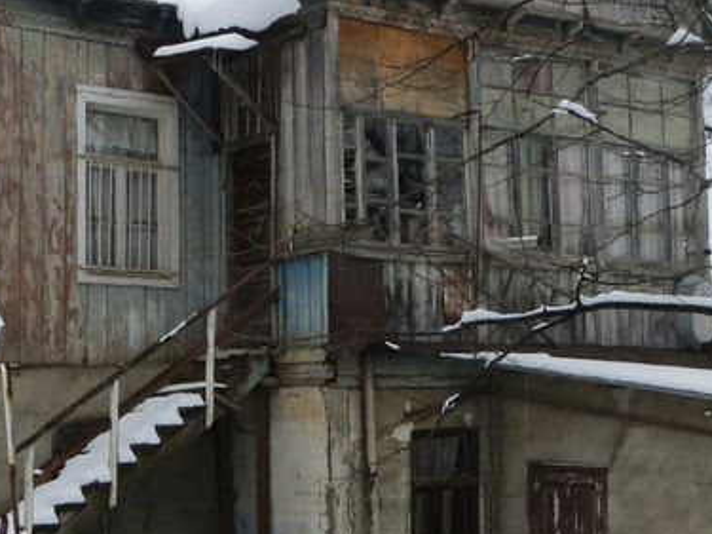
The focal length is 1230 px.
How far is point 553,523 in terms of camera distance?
12392 millimetres

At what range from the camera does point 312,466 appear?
1157 centimetres

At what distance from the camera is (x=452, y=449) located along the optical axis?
12757 mm

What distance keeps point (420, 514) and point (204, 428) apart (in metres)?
2.66

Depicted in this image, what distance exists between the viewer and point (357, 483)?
1137 centimetres

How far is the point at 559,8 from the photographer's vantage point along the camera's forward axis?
13.3 meters

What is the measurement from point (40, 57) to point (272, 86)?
2.28 meters

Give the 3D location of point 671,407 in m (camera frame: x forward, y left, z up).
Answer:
(11.30, -2.76, -1.25)

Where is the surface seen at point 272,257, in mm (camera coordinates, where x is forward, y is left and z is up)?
(11082, 759, 86)

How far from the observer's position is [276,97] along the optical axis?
12.1 metres

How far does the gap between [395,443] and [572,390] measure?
5.92 feet

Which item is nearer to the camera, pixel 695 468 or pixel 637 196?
pixel 695 468

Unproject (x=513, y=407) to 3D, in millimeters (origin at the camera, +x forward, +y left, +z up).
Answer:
(12850, -1594, -1447)

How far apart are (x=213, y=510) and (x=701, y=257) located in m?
6.55

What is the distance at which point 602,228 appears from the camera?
46.0 feet

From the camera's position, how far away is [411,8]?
40.8ft

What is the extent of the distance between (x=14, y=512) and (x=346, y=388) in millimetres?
4237

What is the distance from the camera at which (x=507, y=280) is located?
1288cm

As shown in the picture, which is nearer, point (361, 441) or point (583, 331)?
point (361, 441)

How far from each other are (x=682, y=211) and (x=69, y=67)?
24.3 ft
